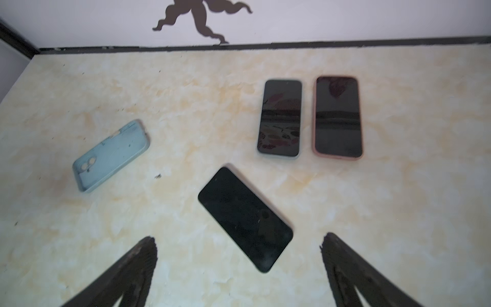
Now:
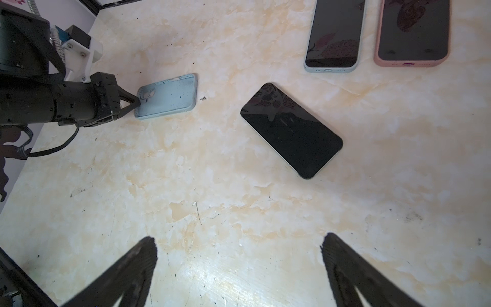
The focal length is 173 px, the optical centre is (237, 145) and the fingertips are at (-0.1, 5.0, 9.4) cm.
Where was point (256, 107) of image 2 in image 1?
[214, 193]
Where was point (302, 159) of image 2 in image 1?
[258, 250]
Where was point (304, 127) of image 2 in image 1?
[259, 216]
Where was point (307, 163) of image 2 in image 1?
[263, 256]
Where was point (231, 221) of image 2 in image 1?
out of view
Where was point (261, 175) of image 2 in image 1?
[220, 269]
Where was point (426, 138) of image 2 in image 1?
[356, 226]
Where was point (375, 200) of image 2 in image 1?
[323, 291]
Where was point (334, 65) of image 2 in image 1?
[282, 154]
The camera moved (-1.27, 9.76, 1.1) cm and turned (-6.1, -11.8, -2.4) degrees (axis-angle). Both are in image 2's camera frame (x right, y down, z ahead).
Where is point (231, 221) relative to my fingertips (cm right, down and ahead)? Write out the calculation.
Same point in image 1: out of view, so can't triangulate
Estimated depth ≈ 25.0 cm
Right of the camera ≈ -0.9 cm
Down from the camera ≈ 10.3 cm
From the fingertips = (right, down, depth) − fingertips = (-0.9, 10.3, 25.0) − (-0.1, 5.0, 9.4) = (-0.8, 5.3, 15.6) cm
Would closing now pinch that exact spot? no
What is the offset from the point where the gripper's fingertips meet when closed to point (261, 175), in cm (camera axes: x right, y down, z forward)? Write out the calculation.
Same point in image 1: (220, 269)
Lens distortion: small, but non-square pixels can throw off triangulation
Estimated depth ≈ 25.3 cm
Right of the camera ≈ 3.5 cm
Down from the camera ≈ 4.1 cm
From the fingertips = (right, down, depth) − fingertips = (3.5, 4.1, 25.3) − (-0.1, 5.0, 9.4) = (3.6, -0.9, 15.9) cm
Would closing now pinch that exact spot? no
